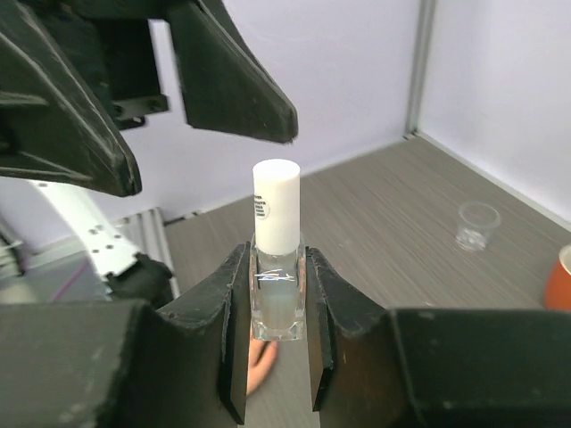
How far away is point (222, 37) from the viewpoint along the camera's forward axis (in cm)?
14.7

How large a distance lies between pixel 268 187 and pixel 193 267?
61.0 cm

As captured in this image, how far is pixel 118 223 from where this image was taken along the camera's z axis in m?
0.802

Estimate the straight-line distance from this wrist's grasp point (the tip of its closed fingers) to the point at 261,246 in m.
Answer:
0.028

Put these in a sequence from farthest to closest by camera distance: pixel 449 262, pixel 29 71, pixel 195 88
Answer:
1. pixel 449 262
2. pixel 195 88
3. pixel 29 71

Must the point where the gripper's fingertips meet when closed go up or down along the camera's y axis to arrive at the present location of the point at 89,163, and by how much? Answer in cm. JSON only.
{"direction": "up", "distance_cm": 3.2}

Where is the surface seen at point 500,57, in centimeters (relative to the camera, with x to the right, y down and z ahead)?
(42.7, -31.3, 69.2)

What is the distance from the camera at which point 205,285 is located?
0.097 m

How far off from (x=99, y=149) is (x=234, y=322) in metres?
0.059

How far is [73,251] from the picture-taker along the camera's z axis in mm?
755

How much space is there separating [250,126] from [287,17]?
64.4 cm

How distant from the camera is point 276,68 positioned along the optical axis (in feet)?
2.443

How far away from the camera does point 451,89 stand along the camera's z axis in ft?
2.729

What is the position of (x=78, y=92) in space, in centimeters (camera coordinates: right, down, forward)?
(-5.9, -3.5, 9.9)

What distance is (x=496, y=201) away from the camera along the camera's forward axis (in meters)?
0.724

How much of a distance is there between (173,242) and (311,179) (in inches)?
13.79

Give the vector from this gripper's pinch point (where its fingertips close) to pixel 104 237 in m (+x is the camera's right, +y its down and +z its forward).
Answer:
(-0.250, 0.015, 0.333)

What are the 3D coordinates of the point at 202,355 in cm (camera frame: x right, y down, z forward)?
(-1.4, 2.3, 5.7)

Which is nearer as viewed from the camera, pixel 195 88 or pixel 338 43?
pixel 195 88

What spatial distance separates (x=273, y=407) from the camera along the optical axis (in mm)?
478

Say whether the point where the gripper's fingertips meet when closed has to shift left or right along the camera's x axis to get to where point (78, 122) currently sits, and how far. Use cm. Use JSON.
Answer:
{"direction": "left", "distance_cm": 5.5}

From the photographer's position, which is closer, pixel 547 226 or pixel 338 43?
pixel 547 226

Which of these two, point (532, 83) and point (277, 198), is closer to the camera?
point (277, 198)

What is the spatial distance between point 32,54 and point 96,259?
1.434 ft

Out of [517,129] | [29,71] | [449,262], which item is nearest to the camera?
[29,71]

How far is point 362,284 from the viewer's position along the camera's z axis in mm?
609

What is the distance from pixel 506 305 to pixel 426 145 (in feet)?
1.565
